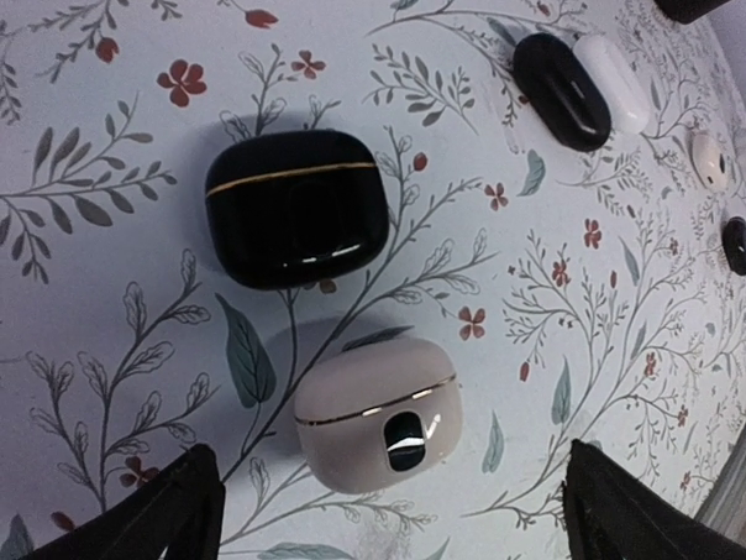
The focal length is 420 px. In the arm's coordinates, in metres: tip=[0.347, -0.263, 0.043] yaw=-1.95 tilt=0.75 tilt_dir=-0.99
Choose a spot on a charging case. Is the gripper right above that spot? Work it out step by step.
Charging case: at (377, 409)
Going straight down, the gripper lands at: (364, 454)
Error right in the picture ≈ 0.004 m
Error up in the picture ≈ 0.012 m
Picture right, in the arm's axes = (cos(yaw), sin(yaw)) = (cos(-1.95), sin(-1.95)) = (-0.370, -0.929)
Picture up, in the arm's axes = (-sin(yaw), cos(yaw)) = (0.929, -0.370)
Move = error right * picture right + error up * picture up = 0.004 * (-0.370, -0.929) + 0.012 * (0.929, -0.370) = (0.010, -0.008) m
Goal = tip + move = (0.347, -0.263) + (0.010, -0.008) = (0.357, -0.271) m
Distance to move = sqrt(0.010^2 + (-0.008)^2) = 0.013 m
Lined up (within 0.02 m)? 0.013 < 0.02, so yes
